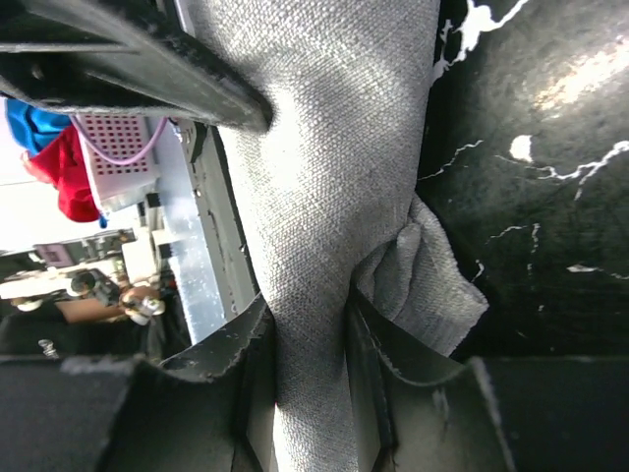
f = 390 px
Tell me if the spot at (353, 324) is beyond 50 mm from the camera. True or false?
true
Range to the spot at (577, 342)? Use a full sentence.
The spot at (577, 342) lies at roughly 83 mm from the camera.
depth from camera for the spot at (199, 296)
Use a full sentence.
The camera sees the spot at (199, 296) at a depth of 552 mm.
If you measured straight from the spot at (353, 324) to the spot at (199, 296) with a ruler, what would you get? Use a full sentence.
The vector from the spot at (353, 324) to the spot at (199, 296) has a length of 483 mm.
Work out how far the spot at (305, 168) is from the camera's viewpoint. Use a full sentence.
Measured from the camera, the spot at (305, 168) is 98 mm away.
